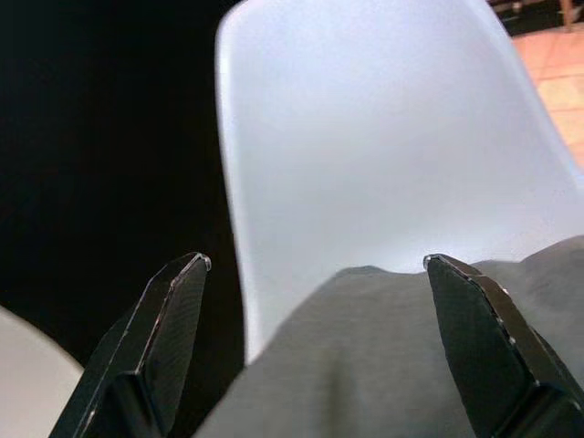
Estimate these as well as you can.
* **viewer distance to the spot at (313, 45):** 367 millimeters.
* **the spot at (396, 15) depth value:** 359 millimeters.
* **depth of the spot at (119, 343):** 71 millimeters.
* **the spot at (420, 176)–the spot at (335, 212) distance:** 96 millimeters.
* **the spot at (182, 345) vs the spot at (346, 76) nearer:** The spot at (182, 345).
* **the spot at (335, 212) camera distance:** 395 millimeters.
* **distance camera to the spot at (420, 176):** 386 millimeters.
